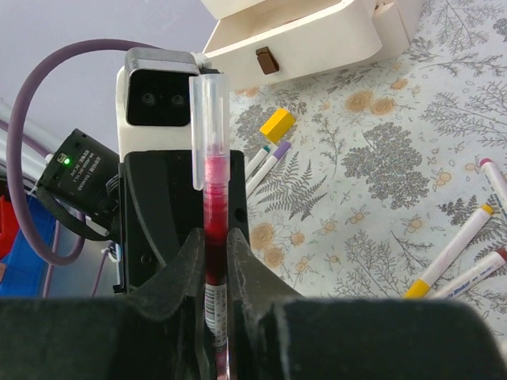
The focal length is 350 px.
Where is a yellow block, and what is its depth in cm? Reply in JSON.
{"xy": [280, 121], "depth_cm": 54.8}
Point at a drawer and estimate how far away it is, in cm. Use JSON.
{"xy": [314, 30], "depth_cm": 41.4}
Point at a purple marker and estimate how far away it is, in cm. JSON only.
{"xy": [285, 146], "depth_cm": 53.9}
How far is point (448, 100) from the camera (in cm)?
41.0
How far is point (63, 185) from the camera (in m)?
0.258
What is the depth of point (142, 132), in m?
0.222
